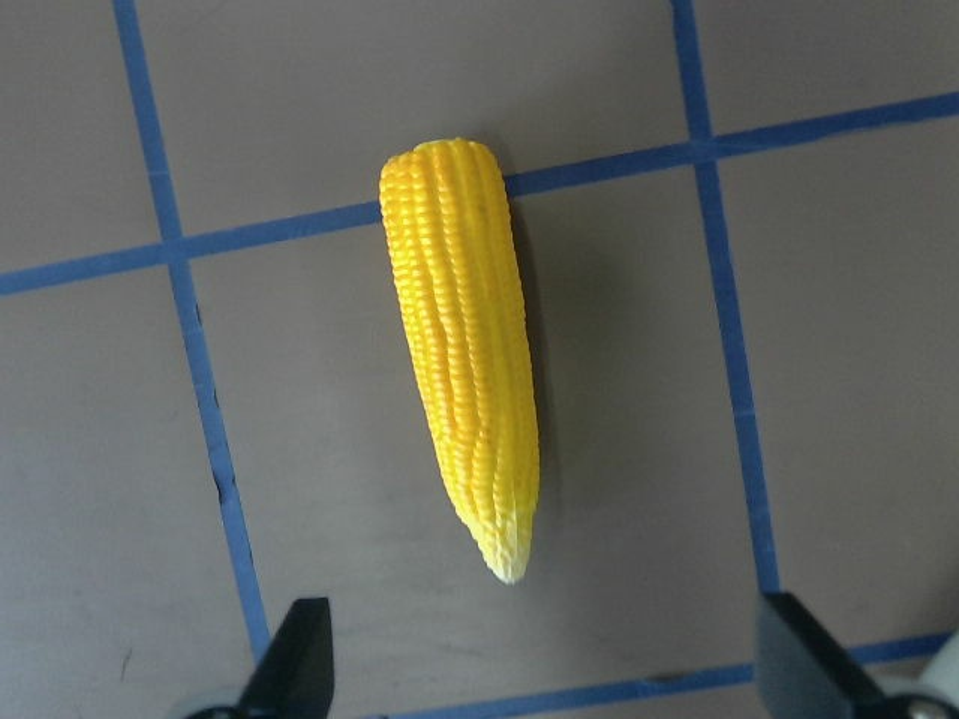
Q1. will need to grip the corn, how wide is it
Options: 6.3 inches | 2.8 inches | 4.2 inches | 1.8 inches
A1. 1.8 inches

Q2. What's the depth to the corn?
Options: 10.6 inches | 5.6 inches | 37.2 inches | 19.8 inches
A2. 10.6 inches

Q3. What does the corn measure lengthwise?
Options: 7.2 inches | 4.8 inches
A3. 7.2 inches

